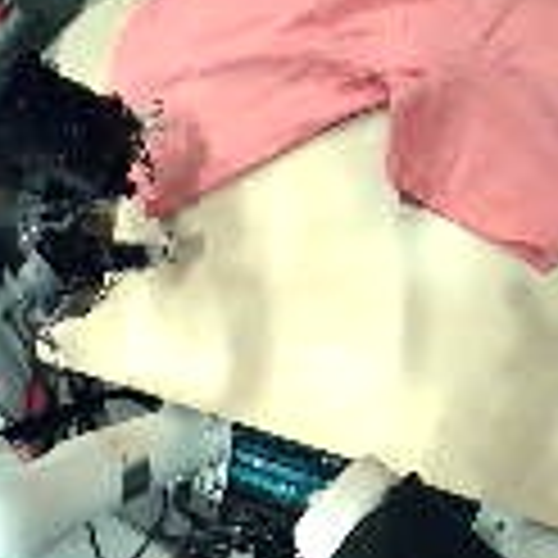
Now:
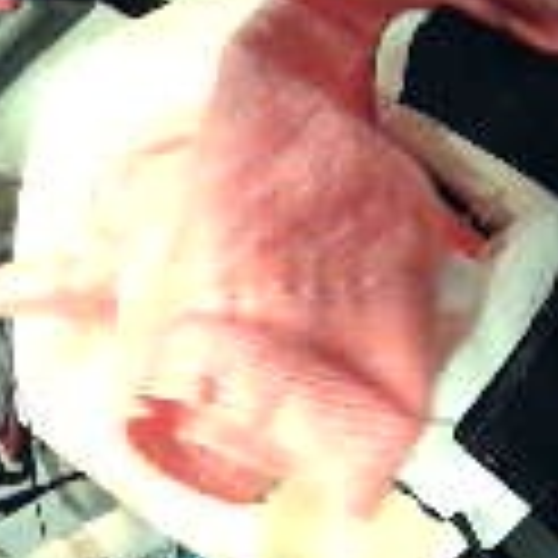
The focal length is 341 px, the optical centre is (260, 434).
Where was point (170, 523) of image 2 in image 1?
[231, 399]
